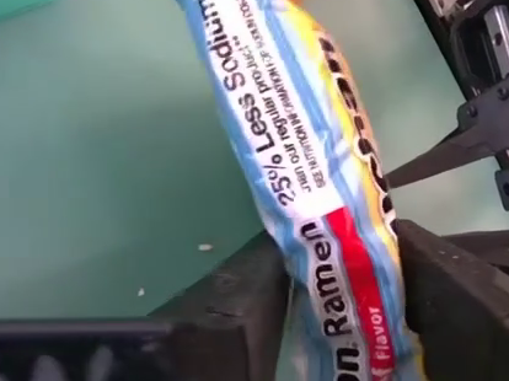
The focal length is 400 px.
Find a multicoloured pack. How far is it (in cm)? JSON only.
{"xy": [291, 109], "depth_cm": 8.1}
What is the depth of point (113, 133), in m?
0.12
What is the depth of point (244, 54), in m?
0.08
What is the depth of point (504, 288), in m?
0.07
